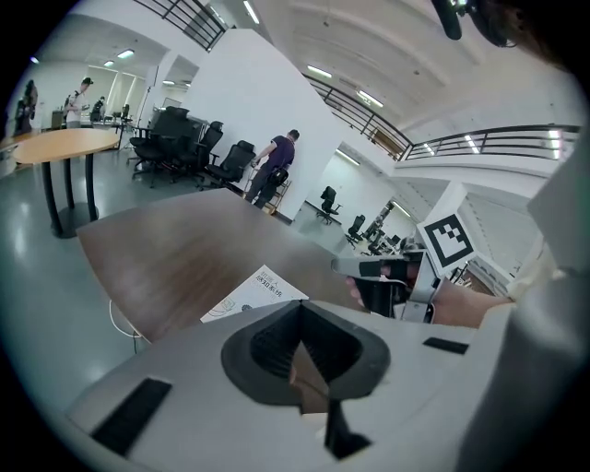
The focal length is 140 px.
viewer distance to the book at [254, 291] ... 367mm
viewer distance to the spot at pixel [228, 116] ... 2204mm
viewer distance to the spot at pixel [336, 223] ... 5481mm
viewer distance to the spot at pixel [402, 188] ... 4479mm
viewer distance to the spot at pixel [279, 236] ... 700mm
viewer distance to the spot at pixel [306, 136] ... 2315mm
